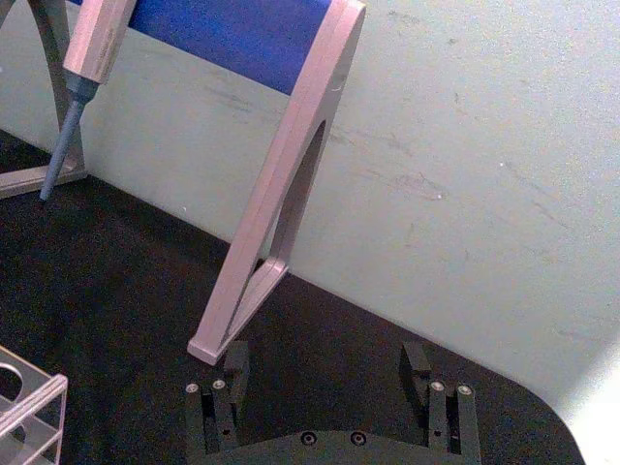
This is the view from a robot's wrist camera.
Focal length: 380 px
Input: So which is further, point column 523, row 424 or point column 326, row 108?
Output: Point column 523, row 424.
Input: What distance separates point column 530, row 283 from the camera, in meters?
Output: Approx. 0.390 m.
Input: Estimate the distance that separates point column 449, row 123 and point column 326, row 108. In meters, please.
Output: Approx. 0.145 m.
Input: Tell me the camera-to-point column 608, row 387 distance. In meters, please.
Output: Approx. 0.406 m.
